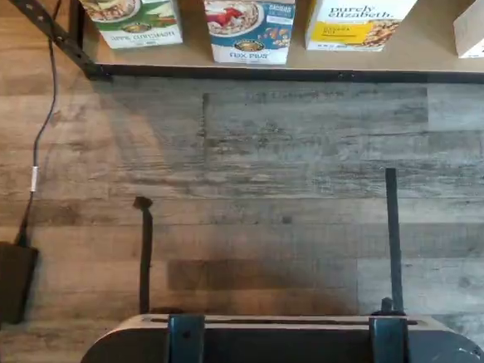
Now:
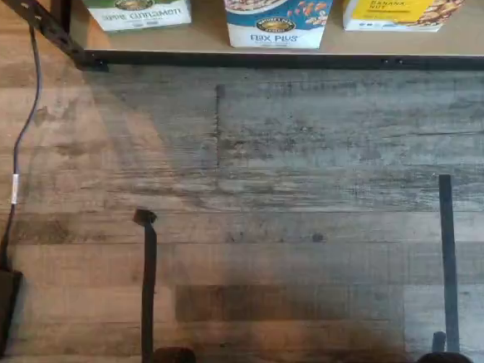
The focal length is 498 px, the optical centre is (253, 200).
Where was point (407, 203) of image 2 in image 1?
[360, 191]
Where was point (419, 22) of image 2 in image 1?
[364, 43]
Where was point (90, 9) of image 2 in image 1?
[101, 31]
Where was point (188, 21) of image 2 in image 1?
[180, 41]
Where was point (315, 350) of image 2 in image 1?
[284, 313]
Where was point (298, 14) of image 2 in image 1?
[266, 37]
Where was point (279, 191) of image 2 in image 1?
[255, 181]
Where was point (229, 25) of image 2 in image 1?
[213, 45]
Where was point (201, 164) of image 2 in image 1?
[190, 159]
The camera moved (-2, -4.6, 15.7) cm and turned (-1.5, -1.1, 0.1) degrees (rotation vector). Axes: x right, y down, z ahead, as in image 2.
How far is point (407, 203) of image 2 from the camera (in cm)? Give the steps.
Match in image 1: (360, 191)
Lens distortion: small
Without the rotation = (360, 191) rotated by (1.5, 1.1, -0.1) degrees = (370, 178)
Shift in x = 370 - 407 = -37 px
Pixels from centre = 370 - 253 = 117 px
Depth = (focal length · move right - pixels from centre · move ahead) / shift = (498 · (-2) - 117 · 15.7) / (-37) = (-996 - 1836.9) / (-37) = -2832.9 / (-37) = 76.6 cm
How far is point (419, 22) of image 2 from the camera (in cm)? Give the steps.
Match in image 1: (364, 43)
Lens distortion: small
Without the rotation = (364, 43) rotated by (1.5, 1.1, -0.1) degrees = (375, 28)
Shift in x = 375 - 419 = -44 px
Pixels from centre = 375 - 253 = 122 px
Depth = (focal length · move right - pixels from centre · move ahead) / shift = (498 · (-2) - 122 · 15.7) / (-44) = (-996 - 1915.4) / (-44) = -2911.4 / (-44) = 66.2 cm
